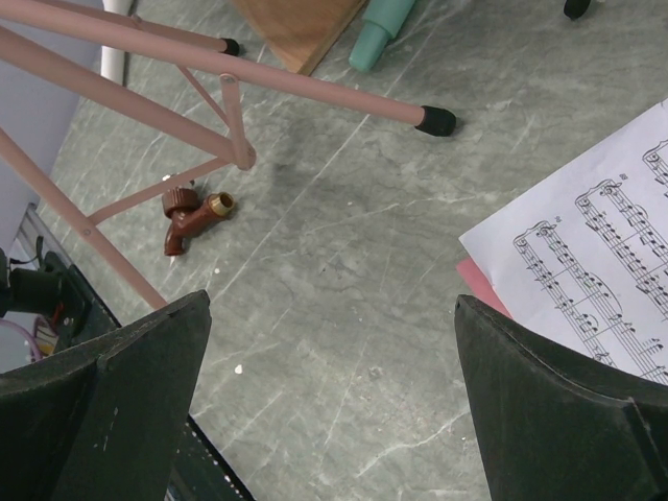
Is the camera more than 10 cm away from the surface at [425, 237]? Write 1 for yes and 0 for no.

1

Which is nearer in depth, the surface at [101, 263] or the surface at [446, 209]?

the surface at [446, 209]

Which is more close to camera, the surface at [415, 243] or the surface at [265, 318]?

the surface at [415, 243]

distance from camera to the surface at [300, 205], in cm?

41.1 cm

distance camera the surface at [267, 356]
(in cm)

39.6 cm

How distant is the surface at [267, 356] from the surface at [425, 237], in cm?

17.5 cm

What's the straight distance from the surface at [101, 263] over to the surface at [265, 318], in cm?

35.3 cm

